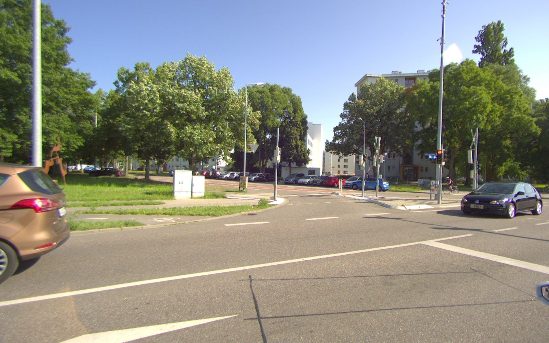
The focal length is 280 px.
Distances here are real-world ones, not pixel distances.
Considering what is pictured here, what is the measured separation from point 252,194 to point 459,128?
3420 centimetres

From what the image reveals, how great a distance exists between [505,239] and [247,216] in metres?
7.19

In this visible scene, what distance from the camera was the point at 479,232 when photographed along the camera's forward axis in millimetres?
7559

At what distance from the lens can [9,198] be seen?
3606 millimetres

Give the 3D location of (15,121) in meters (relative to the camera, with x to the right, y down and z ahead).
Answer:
(-27.74, -5.36, 29.96)

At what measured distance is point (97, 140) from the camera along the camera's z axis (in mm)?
44861

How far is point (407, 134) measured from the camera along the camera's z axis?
51330mm

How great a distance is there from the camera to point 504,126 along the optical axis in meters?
41.4

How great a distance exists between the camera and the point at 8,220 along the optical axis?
3577 millimetres

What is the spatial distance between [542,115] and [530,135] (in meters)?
7.91

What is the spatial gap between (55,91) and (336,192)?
32.2m

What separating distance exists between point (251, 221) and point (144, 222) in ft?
10.0

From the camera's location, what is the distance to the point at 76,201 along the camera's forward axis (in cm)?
396

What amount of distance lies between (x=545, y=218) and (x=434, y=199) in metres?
6.81

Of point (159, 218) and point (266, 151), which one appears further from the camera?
point (266, 151)

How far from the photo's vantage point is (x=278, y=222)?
8612 mm

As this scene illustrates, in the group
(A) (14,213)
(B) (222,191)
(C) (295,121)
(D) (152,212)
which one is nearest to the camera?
(A) (14,213)

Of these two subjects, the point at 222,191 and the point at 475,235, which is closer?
the point at 475,235

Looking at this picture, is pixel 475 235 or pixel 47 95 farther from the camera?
pixel 47 95

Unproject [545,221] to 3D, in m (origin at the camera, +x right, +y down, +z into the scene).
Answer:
(9.38, 1.59, 9.80)

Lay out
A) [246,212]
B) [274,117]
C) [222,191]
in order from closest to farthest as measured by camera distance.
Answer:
1. [246,212]
2. [222,191]
3. [274,117]

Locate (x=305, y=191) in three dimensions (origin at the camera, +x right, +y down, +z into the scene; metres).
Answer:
(2.41, 1.44, 23.50)

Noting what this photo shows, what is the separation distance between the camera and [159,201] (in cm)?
1391
